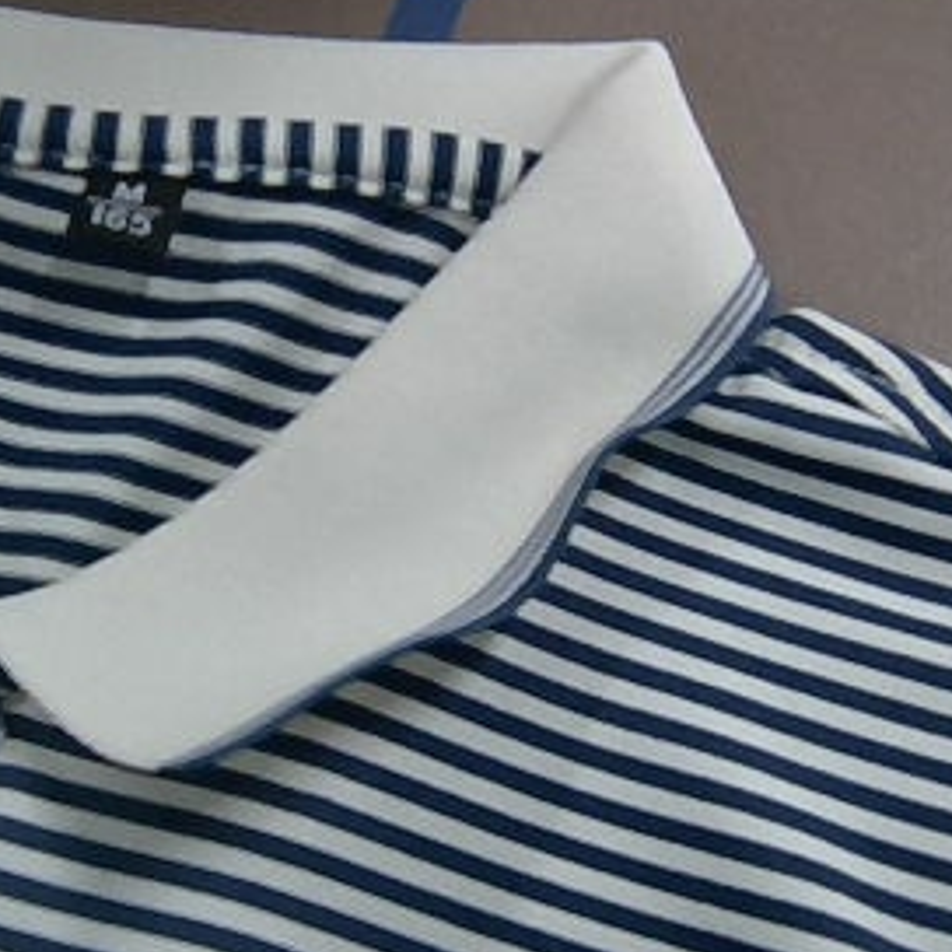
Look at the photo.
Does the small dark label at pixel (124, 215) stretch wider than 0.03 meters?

no

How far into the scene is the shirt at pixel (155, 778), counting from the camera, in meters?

0.204 meters

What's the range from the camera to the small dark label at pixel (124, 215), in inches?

8.9 inches

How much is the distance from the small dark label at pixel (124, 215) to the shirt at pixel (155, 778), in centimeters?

8.0 centimeters

